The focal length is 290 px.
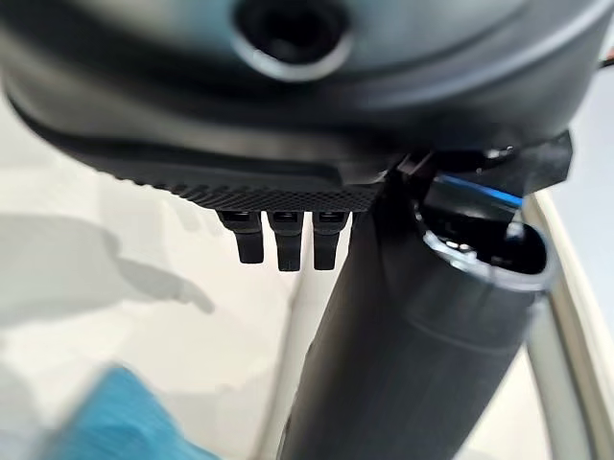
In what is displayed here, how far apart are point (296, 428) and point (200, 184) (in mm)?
83

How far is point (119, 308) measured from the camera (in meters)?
0.199

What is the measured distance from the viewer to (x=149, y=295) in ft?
0.723

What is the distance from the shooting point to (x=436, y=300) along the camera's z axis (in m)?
0.057

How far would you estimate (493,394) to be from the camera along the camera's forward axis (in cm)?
6.9

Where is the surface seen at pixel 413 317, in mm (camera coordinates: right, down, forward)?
(19, 16, 61)

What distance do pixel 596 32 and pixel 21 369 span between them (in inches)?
9.72

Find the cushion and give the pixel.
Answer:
[106,422]

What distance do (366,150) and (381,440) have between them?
0.238ft

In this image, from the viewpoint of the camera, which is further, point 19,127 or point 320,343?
point 19,127

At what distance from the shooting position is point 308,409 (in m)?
0.091

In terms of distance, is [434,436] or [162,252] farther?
[162,252]

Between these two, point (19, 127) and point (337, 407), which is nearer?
point (337, 407)

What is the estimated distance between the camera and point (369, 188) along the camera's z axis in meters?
0.070

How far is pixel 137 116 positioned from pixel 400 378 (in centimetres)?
7.5

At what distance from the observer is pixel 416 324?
6.1 centimetres

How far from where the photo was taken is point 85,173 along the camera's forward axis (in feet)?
0.667

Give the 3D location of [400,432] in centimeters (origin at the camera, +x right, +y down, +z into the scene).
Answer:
(2.0, 4.8, 7.3)
